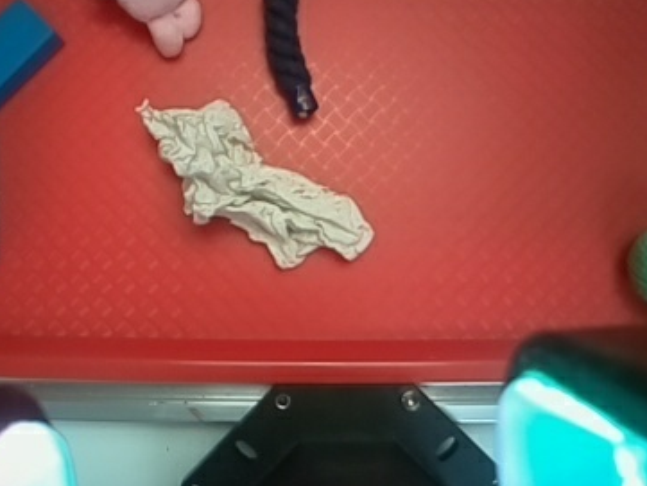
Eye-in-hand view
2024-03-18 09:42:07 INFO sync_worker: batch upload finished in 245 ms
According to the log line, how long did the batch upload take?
245 ms
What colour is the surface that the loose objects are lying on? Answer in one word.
Red
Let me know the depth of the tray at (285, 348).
around 0.286 m
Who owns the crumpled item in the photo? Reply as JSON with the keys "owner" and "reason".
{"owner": null, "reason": "The photo can't show who owns it, so I can't tell."}
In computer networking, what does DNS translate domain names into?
IP addresses
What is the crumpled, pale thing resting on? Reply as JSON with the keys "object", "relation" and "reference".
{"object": "crumpled pale thing", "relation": "on", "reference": "red textured surface"}
